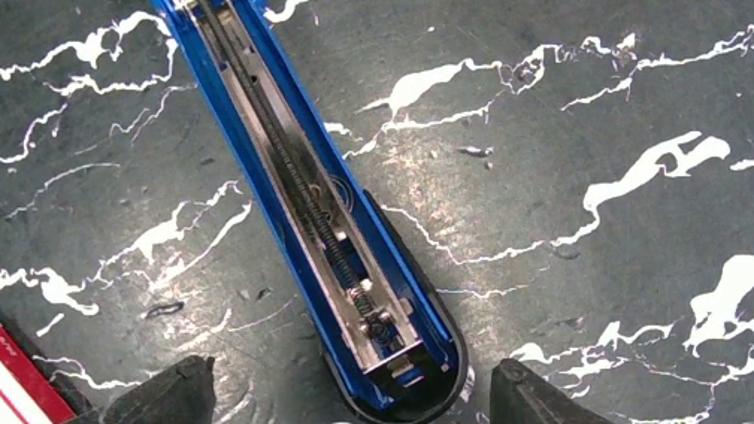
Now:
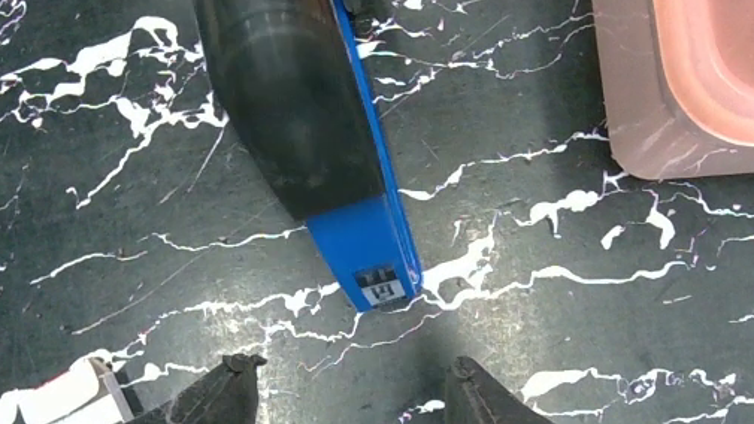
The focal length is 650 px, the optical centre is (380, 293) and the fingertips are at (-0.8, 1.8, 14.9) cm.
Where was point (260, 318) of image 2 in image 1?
[50, 79]
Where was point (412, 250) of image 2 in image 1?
out of view
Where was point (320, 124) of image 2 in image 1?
out of view
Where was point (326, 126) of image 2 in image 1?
out of view
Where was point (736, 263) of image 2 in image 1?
out of view
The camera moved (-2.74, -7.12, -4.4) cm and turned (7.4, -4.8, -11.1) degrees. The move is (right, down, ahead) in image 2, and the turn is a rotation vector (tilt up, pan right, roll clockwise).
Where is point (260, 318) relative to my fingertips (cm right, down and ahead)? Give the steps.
Match in image 1: (50, 79)
Lens distortion: small
Without the rotation = (50, 79) rotated by (-7.4, 4.8, 11.1) degrees = (162, 124)
Disparity in y = 124 - 318 = -194 px
Pixels from centre = 124 - 293 = -169 px
Depth = (focal length * move down - pixels from centre * move ahead) / disparity = (650 * (-7.12) - (-169) * (-4.4)) / (-194) = (-4628 - 743.6) / (-194) = -5371.6 / (-194) = 27.7 cm
Right of the camera = (x - centre x) * depth / focal length = (260 - 380) * 27.7 / 650 = -5.1 cm
Down from the camera = (y - centre y) * depth / focal length = (318 - 293) * 27.7 / 650 = 1.1 cm
From the fingertips = (right, down, depth) - fingertips = (-5.1, 1.1, 27.7) - (-0.8, 1.8, 14.9) = (-4.3, -0.7, 12.8) cm
Between the fingers? no
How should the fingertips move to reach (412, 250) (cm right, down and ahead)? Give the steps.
Match in image 1: out of view, so can't triangulate
Depth by eye ≈ 26.2 cm
Right of the camera = (x - centre x) * depth / focal length = (412 - 380) * 26.2 / 650 = 1.3 cm
Down from the camera = (y - centre y) * depth / focal length = (250 - 293) * 26.2 / 650 = -1.7 cm
From the fingertips = (right, down, depth) - fingertips = (1.3, -1.7, 26.2) - (-0.8, 1.8, 14.9) = (2.1, -3.5, 11.3) cm
Between the fingers? no
